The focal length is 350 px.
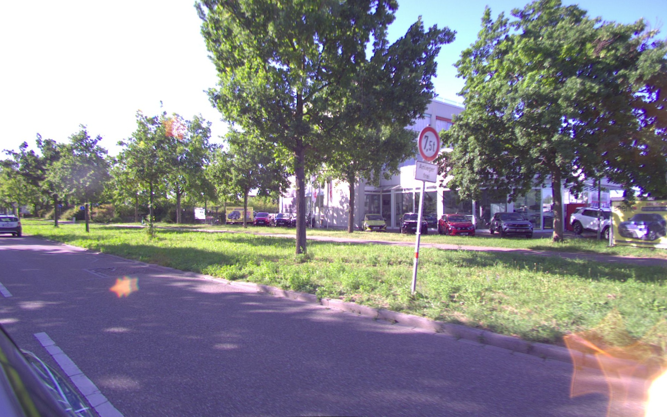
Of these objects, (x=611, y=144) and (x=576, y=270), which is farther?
(x=611, y=144)

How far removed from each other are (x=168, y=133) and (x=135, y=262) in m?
8.63

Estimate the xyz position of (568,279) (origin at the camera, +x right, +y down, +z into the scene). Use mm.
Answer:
(5456, 1589, 7882)

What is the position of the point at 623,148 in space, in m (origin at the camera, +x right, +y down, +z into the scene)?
(9.97, -1.95, 11.72)

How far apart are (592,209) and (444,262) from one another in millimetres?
16691

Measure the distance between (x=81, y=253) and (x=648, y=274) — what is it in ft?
63.6

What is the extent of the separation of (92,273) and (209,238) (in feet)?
33.9

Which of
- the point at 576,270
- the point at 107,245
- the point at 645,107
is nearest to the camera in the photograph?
the point at 576,270

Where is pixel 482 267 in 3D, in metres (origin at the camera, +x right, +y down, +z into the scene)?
(4.32, 1.64, 9.69)

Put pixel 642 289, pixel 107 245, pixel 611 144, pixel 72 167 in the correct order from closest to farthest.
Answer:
pixel 642 289 → pixel 611 144 → pixel 107 245 → pixel 72 167

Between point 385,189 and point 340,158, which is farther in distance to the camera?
point 385,189

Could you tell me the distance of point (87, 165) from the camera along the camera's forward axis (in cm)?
2611

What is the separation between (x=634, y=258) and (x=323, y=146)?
35.0 feet

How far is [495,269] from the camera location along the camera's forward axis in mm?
9217

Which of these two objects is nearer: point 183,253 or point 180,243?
point 183,253

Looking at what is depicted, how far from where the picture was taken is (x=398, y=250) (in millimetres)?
13985

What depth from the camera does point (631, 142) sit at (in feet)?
38.3

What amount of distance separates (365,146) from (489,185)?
37.4 ft

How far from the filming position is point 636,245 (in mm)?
13435

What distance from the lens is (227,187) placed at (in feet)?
101

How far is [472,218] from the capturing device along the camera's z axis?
28.3 meters

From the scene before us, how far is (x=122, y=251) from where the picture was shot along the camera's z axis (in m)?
13.7

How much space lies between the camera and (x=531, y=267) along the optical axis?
356 inches
